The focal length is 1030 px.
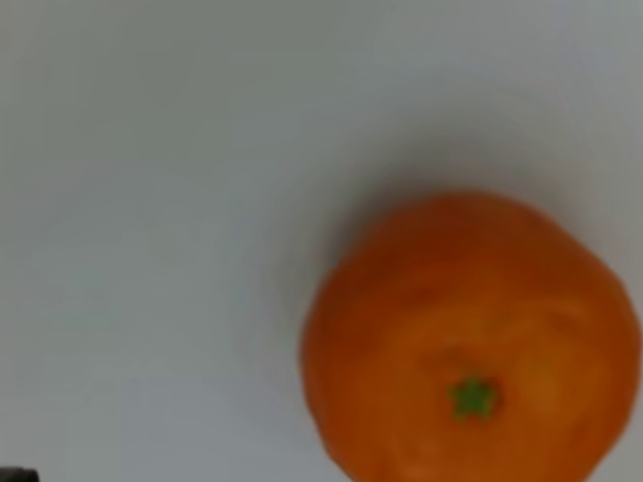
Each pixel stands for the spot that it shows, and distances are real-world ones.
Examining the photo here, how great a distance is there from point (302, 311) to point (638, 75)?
3.86 inches

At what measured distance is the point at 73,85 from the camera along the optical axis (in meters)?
0.236

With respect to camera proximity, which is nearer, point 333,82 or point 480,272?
point 480,272

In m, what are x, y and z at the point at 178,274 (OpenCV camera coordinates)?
(-0.034, 0.008, 0.246)

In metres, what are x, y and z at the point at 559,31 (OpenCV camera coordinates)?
(0.056, -0.050, 0.244)

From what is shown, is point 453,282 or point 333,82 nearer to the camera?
point 453,282

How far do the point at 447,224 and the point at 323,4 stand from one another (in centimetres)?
6.0

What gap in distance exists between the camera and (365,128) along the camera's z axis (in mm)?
248

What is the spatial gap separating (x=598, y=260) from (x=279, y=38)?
0.088 m

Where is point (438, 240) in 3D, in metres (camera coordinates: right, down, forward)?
(0.025, 0.000, 0.222)

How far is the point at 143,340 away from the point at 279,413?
0.123 feet

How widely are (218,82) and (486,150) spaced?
67 millimetres

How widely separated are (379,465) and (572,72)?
0.104 metres

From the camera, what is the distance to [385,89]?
0.247 m

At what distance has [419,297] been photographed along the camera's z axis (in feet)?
0.702

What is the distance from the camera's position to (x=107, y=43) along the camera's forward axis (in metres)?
0.233

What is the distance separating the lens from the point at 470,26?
9.60 inches

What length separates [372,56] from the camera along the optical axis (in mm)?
246

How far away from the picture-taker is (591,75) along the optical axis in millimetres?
246

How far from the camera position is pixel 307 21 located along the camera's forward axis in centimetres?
24.0
